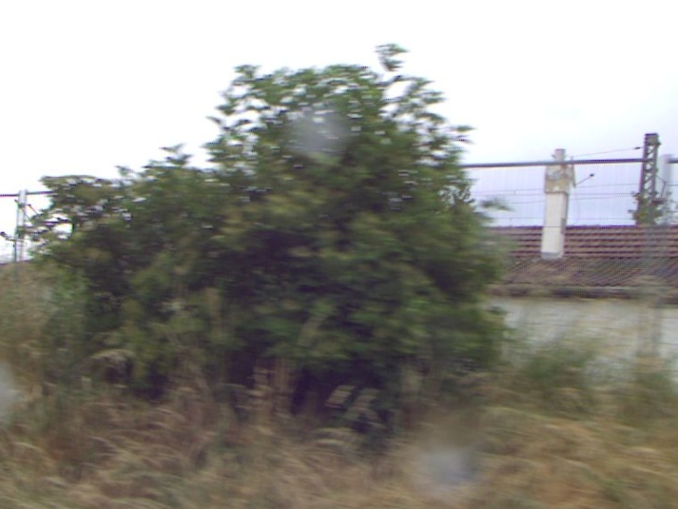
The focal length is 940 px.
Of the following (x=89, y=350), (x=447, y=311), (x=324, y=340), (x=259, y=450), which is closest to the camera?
(x=259, y=450)

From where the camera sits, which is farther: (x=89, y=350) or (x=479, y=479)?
(x=89, y=350)

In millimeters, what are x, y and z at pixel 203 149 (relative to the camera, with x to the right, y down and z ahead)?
(-940, -687, 6551)

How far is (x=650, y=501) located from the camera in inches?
210

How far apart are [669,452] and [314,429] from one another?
226cm

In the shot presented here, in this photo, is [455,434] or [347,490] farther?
[455,434]

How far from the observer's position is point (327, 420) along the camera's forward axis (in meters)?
6.54

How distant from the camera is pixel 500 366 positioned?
6.61 m

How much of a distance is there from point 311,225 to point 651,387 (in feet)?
8.04

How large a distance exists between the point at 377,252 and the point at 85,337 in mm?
2638

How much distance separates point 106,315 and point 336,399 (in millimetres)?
2084

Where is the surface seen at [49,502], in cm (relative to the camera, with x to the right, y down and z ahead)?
(-161, 131, 500)

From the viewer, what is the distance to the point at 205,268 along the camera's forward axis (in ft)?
23.5

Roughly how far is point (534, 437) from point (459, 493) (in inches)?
26.5

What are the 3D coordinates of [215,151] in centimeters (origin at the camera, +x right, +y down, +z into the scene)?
(-87, -68, 660)

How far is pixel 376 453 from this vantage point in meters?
6.10

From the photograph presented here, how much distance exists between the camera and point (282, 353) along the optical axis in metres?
6.03

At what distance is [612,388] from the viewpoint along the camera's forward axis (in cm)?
671

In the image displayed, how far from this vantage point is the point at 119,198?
25.2 ft

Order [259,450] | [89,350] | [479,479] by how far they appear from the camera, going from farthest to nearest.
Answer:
[89,350] → [259,450] → [479,479]

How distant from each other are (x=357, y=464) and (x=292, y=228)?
1583mm

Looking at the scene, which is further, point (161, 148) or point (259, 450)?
point (161, 148)

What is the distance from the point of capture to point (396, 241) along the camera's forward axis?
263 inches
